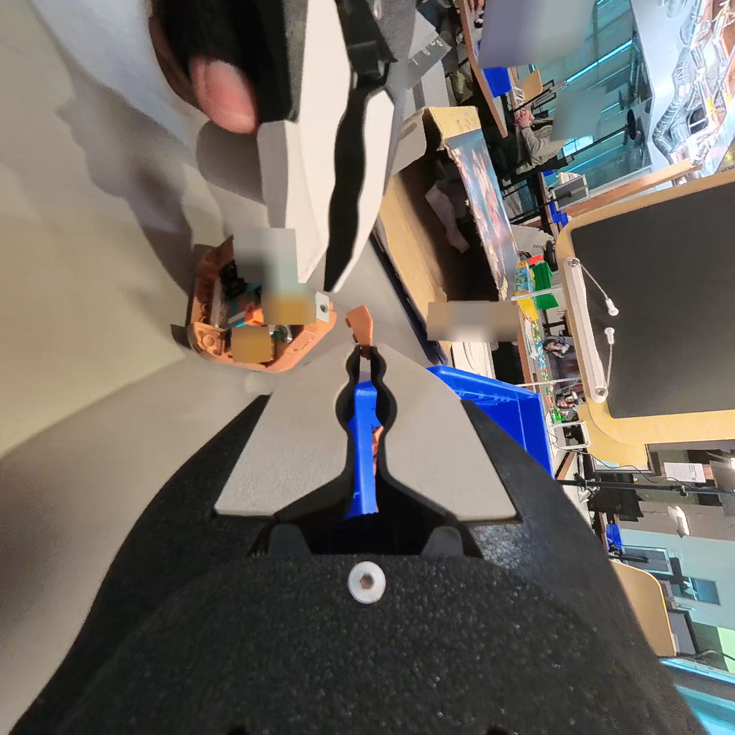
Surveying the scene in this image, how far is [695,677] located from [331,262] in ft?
2.538

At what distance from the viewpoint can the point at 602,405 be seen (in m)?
0.440

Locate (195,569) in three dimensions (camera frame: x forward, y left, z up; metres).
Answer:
(0.054, 0.030, -0.035)

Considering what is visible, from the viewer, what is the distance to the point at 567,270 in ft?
1.503

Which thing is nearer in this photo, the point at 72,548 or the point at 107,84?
the point at 72,548

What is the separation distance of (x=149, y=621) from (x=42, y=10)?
250 mm

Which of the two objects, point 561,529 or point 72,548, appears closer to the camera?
point 561,529

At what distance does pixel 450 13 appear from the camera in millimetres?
1810

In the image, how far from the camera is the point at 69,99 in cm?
14.3

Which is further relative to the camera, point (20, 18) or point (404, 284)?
point (404, 284)

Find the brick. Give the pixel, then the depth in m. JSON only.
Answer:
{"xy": [361, 324], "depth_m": 0.140}

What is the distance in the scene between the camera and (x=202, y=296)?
0.171 metres

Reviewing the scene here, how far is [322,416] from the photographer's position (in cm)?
8.8

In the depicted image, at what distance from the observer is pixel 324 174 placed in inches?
4.49

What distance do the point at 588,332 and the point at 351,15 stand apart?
458 millimetres

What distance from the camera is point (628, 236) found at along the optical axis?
43.6 centimetres

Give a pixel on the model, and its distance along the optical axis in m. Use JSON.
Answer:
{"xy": [211, 330], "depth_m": 0.156}

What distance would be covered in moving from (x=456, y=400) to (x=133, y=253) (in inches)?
6.61

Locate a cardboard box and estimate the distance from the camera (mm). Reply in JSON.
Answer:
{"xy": [437, 222], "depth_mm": 485}

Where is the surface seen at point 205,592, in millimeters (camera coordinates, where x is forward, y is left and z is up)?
(48, 25, -35)
